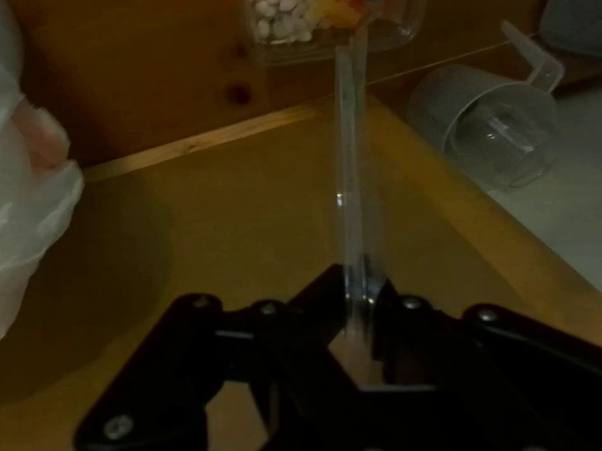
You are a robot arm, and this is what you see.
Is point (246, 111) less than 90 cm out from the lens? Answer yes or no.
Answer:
yes
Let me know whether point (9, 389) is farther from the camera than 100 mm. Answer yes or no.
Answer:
yes
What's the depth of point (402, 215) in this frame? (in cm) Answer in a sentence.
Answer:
Along the camera's viewing axis, point (402, 215) is 34.4 cm out.
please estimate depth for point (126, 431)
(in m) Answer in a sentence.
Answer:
From where the picture was taken, point (126, 431) is about 0.081 m away.
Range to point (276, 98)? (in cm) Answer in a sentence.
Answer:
In camera coordinates, point (276, 98) has a depth of 53.4 cm.
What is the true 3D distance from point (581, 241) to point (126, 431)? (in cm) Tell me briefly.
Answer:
Straight-line distance, point (581, 241) to point (126, 431): 56.7 cm.
